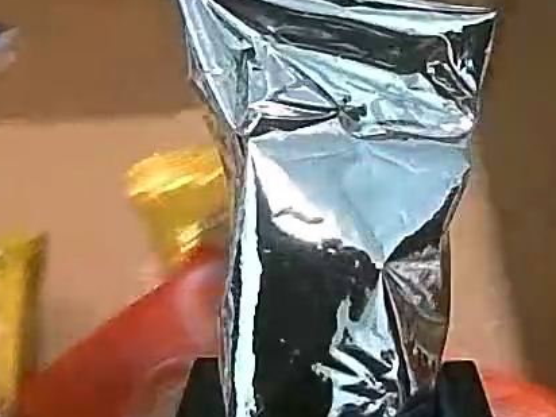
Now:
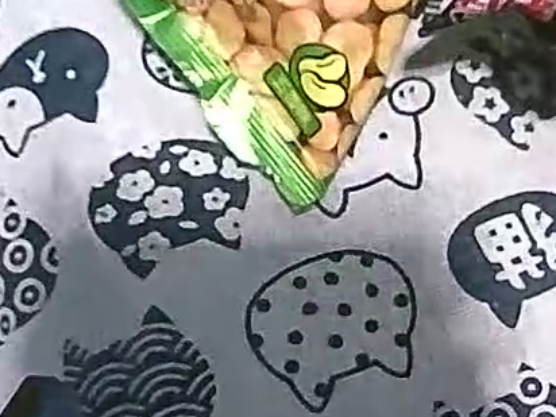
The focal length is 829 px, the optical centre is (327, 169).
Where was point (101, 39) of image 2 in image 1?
out of view
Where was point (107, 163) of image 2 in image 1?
out of view
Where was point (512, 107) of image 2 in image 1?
out of view
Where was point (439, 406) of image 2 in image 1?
out of view
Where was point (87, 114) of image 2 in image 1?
out of view
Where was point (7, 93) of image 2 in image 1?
out of view
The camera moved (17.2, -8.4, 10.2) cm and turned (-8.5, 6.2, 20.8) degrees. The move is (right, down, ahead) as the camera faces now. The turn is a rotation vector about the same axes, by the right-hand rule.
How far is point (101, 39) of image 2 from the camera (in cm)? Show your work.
Match in image 1: out of view, so can't triangulate
Estimated depth: about 22.0 cm
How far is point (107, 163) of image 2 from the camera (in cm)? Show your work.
Match in image 1: out of view, so can't triangulate
Estimated depth: about 20.5 cm
